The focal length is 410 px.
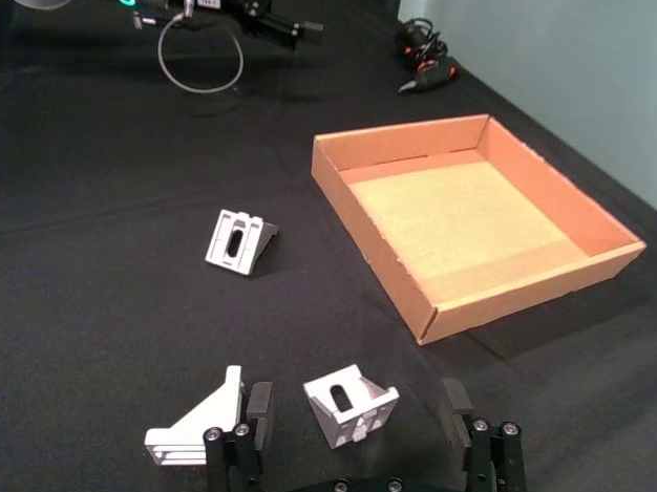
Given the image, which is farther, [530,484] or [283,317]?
[283,317]

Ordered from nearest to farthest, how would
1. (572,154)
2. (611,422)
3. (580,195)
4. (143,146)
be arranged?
1. (611,422)
2. (580,195)
3. (143,146)
4. (572,154)

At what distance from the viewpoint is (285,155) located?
412 millimetres

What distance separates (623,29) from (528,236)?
1.764 ft

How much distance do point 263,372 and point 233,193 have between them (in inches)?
6.79

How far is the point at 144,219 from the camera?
0.328 m

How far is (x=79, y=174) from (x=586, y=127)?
0.808 meters

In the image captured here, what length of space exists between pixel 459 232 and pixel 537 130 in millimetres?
249

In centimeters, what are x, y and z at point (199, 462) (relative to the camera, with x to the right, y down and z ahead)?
(-6.5, 11.0, 20.7)

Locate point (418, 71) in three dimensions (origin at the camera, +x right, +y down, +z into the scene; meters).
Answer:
(0.117, -0.228, 0.541)

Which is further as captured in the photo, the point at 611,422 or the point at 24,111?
the point at 24,111

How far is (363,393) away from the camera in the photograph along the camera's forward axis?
0.765 feet

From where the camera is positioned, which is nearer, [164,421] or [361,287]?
[164,421]

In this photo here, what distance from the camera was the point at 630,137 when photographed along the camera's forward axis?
2.258 feet

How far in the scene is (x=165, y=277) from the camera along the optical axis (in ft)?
0.959

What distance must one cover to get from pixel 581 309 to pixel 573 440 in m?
0.111

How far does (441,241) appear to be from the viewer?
35.0 cm

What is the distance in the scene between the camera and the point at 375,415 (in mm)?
218

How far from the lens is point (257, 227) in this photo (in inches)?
11.85

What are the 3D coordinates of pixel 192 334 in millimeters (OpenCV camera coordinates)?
(-87, 57, 264)

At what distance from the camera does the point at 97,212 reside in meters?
0.327

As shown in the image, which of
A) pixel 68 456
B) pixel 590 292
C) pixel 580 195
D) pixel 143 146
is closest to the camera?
pixel 68 456

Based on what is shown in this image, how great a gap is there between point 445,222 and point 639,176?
1.747 feet
